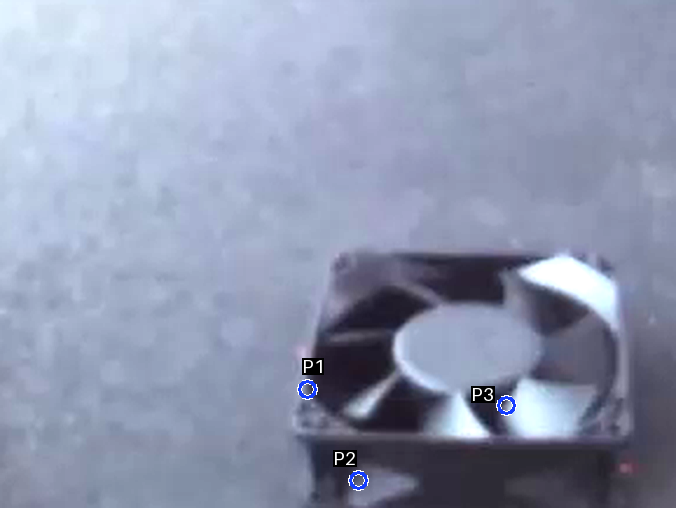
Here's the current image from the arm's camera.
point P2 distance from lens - 14.2 inches
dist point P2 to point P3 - 1.8 inches
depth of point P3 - 14.3 inches
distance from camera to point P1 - 14.6 inches
